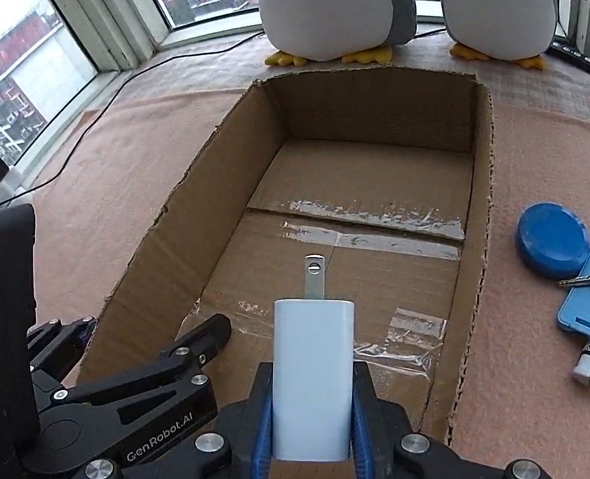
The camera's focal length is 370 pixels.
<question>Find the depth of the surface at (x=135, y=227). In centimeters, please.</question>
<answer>31.0 centimeters</answer>
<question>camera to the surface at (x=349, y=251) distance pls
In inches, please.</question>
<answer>8.8 inches</answer>
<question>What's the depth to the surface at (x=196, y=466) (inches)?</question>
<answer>2.6 inches</answer>
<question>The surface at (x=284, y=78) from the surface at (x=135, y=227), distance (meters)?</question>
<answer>0.181 meters</answer>
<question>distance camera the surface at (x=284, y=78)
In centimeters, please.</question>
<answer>25.9 centimeters</answer>
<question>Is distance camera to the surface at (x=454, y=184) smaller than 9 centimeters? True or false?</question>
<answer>false</answer>
